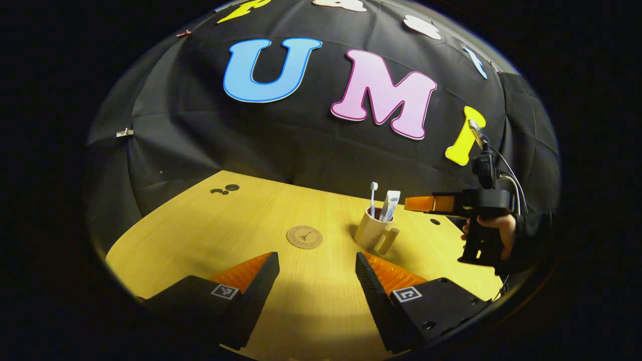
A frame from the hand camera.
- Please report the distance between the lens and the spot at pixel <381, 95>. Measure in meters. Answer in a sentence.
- Measured from the camera, the spot at pixel <381, 95> is 0.421 meters away.
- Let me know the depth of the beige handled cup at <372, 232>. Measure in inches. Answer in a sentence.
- The beige handled cup at <372, 232> is at a depth of 14.1 inches.
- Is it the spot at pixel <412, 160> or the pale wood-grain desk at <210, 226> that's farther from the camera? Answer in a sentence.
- As for the spot at pixel <412, 160> and the pale wood-grain desk at <210, 226>, the farther away is the spot at pixel <412, 160>.
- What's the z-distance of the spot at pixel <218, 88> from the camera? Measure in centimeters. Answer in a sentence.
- The spot at pixel <218, 88> appears at a camera distance of 38.8 centimeters.
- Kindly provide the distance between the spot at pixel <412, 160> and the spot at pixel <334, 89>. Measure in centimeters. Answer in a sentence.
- In the real scene, the spot at pixel <412, 160> and the spot at pixel <334, 89> are separated by 40.9 centimeters, point to point.
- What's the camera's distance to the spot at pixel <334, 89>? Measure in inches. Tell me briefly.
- The spot at pixel <334, 89> sits 16.6 inches from the camera.
